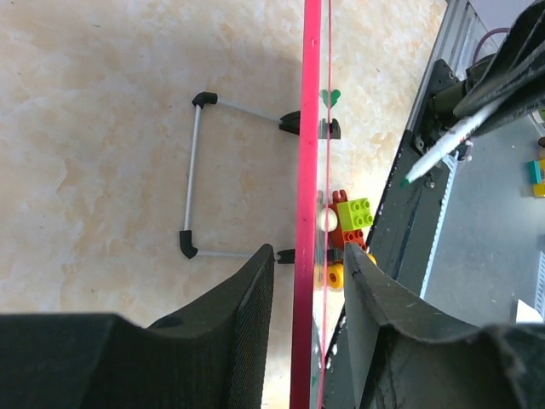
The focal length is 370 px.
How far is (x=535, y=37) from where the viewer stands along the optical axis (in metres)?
0.196

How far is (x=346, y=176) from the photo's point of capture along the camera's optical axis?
1.500 ft

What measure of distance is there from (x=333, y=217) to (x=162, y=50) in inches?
9.28

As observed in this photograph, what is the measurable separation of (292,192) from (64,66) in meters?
0.233

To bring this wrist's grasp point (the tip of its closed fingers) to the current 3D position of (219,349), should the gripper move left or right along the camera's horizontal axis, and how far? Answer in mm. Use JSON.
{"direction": "left", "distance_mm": 23}

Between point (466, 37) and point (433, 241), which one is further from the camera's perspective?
point (466, 37)

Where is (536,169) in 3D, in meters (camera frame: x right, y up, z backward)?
(0.586, 0.079, -0.755)

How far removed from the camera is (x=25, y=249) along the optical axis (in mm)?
276

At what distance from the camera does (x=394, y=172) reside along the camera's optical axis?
1.667ft

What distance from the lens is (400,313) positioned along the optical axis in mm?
77

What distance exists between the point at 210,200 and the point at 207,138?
6.0cm

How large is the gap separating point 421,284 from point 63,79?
473 millimetres

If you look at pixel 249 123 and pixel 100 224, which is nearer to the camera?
pixel 100 224

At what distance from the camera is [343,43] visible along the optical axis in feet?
1.601

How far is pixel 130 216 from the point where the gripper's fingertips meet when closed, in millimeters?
213

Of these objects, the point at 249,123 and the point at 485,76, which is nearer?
the point at 485,76

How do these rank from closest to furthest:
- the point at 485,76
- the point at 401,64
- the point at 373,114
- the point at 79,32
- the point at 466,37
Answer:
the point at 485,76 → the point at 79,32 → the point at 373,114 → the point at 401,64 → the point at 466,37

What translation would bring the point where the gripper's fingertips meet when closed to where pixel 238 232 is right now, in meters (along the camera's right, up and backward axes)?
(-0.047, -0.008, -0.217)

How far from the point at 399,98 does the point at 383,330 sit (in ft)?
1.772

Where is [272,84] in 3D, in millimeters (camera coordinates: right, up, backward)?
(1, 134, -413)

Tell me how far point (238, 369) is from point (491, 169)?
736 millimetres

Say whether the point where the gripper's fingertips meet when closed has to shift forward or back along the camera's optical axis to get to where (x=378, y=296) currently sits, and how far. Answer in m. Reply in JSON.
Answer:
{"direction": "back", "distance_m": 0.060}

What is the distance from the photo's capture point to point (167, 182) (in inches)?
13.20

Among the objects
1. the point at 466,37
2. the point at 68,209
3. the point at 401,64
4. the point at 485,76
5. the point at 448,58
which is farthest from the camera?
the point at 466,37

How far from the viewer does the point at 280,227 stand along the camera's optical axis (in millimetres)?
393

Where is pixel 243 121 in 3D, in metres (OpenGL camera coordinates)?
(-0.029, 0.086, -0.386)

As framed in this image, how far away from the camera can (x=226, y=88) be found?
14.93 inches
